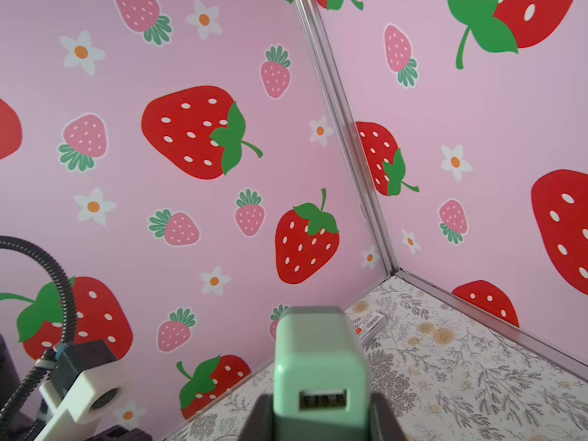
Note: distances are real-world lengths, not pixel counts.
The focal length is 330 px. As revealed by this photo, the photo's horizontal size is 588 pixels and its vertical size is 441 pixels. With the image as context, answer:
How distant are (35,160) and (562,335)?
35.36 inches

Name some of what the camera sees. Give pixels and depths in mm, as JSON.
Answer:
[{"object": "mint-green plug", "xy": [318, 373], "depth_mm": 79}]

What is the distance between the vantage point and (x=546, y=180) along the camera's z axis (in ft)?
1.318

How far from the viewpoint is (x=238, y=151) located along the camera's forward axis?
70.2 cm

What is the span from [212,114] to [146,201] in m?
0.204

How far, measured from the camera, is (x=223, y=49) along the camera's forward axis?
65.9cm

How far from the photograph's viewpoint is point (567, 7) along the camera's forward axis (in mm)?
308

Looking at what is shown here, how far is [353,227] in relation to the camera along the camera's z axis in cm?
83.2

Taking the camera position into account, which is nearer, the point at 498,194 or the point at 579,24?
the point at 579,24

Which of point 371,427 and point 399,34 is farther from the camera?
point 399,34

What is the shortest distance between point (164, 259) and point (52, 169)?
233 mm

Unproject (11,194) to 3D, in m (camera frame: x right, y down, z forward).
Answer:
(-0.465, -0.039, 0.591)

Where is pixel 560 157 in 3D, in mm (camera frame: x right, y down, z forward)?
(325, -72, 373)

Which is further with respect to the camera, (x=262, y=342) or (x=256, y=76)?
(x=262, y=342)

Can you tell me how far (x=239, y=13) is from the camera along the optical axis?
656 mm

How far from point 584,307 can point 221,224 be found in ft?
2.100

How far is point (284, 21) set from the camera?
2.255ft

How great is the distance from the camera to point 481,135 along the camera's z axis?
46.1cm
